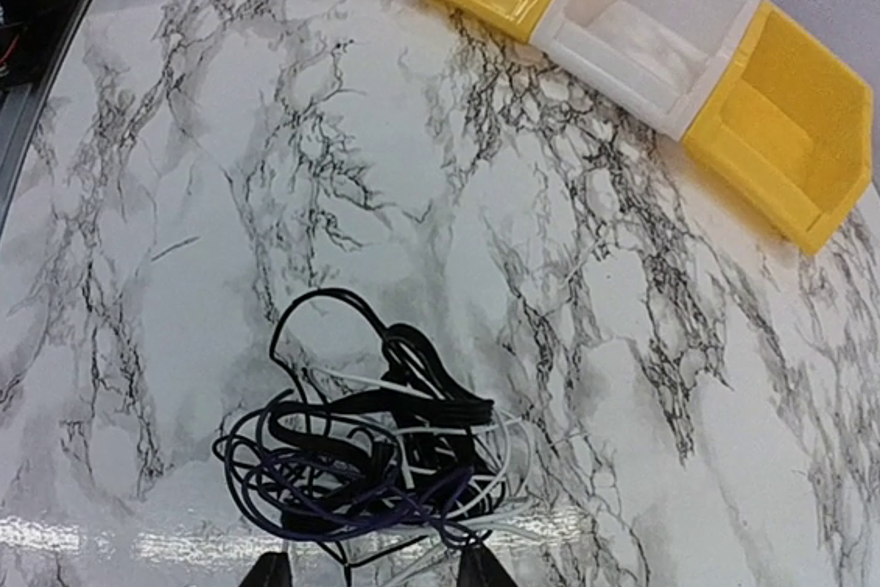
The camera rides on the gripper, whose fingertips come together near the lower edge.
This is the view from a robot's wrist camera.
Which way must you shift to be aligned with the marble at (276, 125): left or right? I'm going with left.
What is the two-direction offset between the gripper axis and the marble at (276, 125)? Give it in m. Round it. Shift 0.06 metres to the left and 0.05 metres up.
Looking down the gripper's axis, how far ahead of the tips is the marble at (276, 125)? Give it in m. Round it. I'd say 0.27 metres.
